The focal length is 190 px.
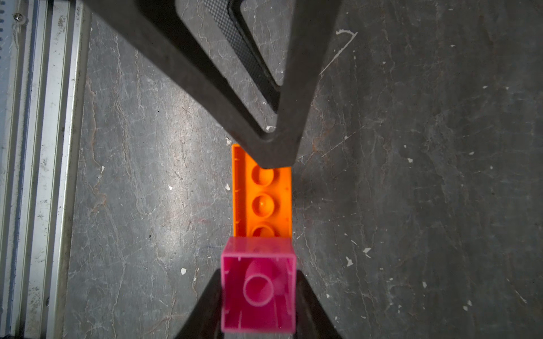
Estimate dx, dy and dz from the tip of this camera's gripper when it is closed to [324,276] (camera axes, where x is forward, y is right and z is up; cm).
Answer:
(13.5, 7.5, -6.9)

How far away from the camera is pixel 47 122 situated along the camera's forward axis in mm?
244

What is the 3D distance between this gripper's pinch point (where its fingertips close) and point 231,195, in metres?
0.145

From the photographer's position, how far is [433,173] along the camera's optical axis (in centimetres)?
22.3

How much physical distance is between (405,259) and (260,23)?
0.315m

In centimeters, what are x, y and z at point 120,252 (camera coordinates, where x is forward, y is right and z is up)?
(24.1, -18.0, -9.7)

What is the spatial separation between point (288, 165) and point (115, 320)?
314mm

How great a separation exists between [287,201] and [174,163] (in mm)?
185

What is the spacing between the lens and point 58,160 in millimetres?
245

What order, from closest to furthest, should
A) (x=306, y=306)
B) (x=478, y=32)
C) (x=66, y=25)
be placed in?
(x=306, y=306), (x=478, y=32), (x=66, y=25)

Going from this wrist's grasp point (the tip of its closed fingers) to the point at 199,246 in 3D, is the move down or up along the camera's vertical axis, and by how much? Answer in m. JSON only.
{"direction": "down", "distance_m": 0.038}

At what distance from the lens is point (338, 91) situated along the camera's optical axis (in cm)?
22.7

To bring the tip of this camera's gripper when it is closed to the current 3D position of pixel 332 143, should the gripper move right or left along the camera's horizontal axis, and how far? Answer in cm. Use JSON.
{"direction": "right", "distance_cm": 8.4}

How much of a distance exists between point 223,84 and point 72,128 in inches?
11.49

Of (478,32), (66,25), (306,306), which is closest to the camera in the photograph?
(306,306)

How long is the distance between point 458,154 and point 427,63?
106mm

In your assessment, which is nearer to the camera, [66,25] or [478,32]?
[478,32]

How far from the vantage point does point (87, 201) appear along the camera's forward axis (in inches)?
9.55

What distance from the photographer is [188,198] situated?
0.776 feet

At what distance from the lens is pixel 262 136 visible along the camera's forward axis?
0.074 metres

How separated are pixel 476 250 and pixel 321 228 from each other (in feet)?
0.588

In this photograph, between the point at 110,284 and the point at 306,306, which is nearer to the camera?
the point at 306,306

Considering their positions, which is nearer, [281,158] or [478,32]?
[281,158]

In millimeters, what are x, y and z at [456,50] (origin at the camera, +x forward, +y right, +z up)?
(221, 225, 129)

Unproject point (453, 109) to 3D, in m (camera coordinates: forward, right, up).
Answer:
(0.221, 0.223, 0.066)

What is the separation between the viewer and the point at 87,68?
9.50 inches

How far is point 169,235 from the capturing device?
0.781ft
